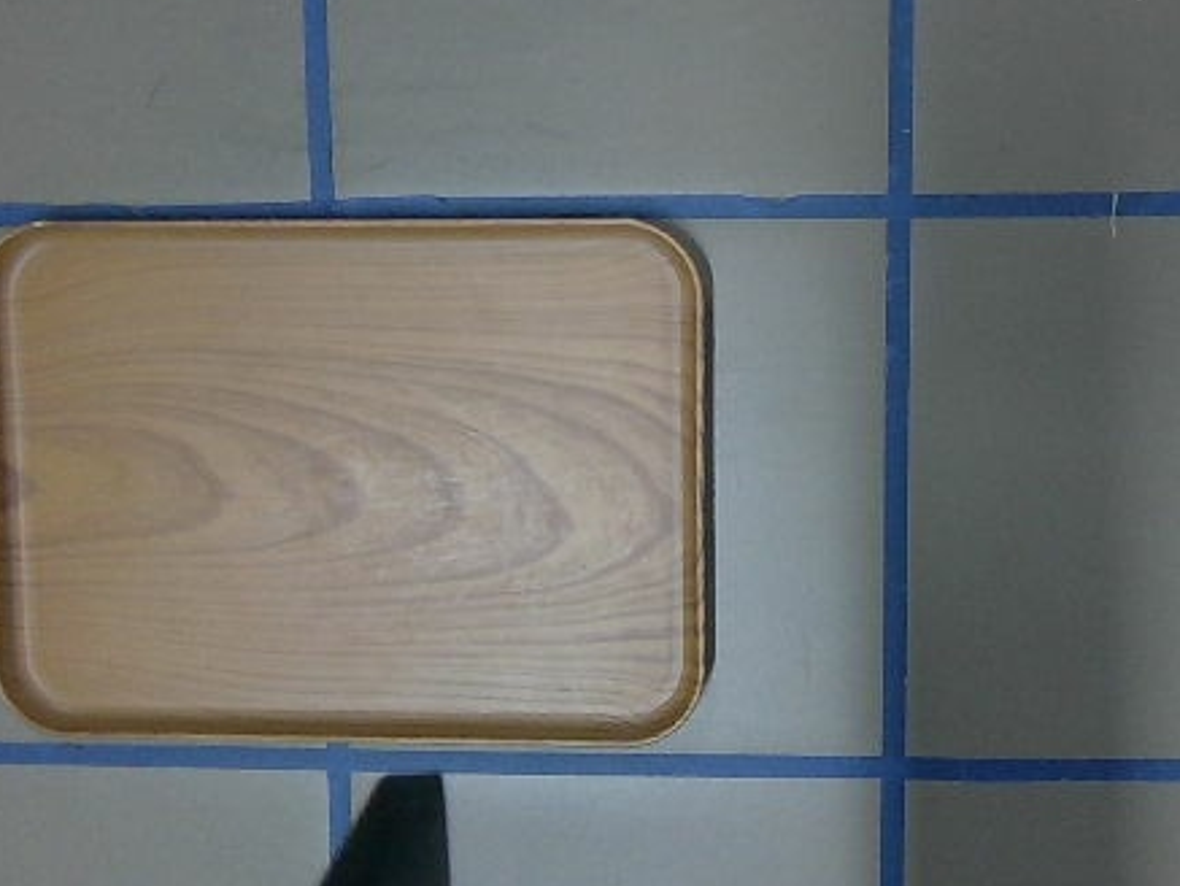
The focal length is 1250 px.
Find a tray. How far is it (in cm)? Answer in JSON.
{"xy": [333, 479], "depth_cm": 53.5}
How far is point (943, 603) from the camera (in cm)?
52.9
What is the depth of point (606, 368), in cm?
52.6
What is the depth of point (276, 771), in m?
0.55
